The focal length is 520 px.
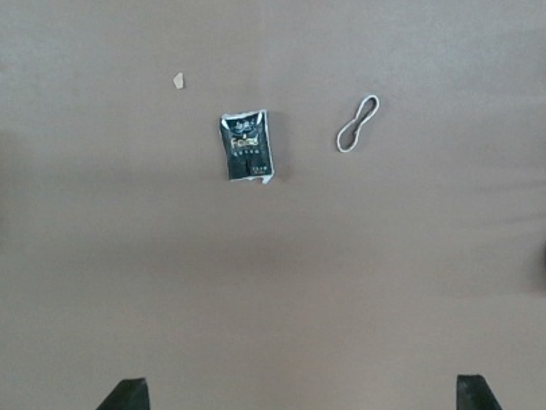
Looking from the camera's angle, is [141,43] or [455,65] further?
[141,43]

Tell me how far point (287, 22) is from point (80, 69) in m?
0.247

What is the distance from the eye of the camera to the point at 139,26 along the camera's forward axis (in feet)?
2.008

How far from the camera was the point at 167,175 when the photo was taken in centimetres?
64.4

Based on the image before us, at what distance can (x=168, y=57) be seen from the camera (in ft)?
2.018

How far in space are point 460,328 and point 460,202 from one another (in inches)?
6.41

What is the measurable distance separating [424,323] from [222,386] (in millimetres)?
274

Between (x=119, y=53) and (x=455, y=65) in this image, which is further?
(x=119, y=53)

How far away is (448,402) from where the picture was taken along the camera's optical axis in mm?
655

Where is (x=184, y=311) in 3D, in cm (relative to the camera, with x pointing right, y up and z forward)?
(-10.9, -13.4, 67.7)

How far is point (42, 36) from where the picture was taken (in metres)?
0.629

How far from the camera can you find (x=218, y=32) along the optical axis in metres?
0.602

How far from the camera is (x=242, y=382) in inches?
27.04

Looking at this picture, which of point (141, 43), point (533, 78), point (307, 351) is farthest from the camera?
point (307, 351)

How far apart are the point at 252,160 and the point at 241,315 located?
0.204m

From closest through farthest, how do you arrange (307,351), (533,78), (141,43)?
(533,78) < (141,43) < (307,351)

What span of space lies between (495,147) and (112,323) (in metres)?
0.523

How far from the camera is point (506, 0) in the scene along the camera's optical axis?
0.549 meters

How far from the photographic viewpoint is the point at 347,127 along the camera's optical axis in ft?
1.974

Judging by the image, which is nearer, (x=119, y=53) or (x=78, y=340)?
(x=119, y=53)

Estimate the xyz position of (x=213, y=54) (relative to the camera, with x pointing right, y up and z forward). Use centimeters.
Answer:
(-6.7, 17.3, 60.8)

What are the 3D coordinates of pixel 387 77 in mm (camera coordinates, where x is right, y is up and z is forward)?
(132, 147, 585)

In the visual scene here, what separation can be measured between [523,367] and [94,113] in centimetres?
61.5
